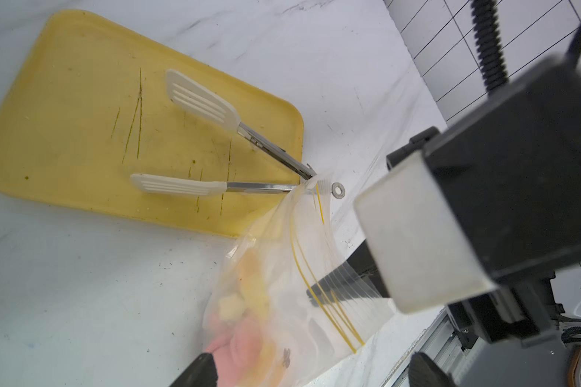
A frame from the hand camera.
Q: Is the gripper going to be short of the yellow tray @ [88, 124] even after moving 0.4 m in the direction it points?
1: No
2: Yes
A: 1: No
Q: What horizontal-and-vertical displacement aligns the gripper with the yellow tray?
1: left by 0.232 m, down by 0.056 m
2: right by 0.232 m, down by 0.056 m
3: left by 0.232 m, up by 0.056 m
4: right by 0.232 m, up by 0.056 m
A: 3: left by 0.232 m, up by 0.056 m
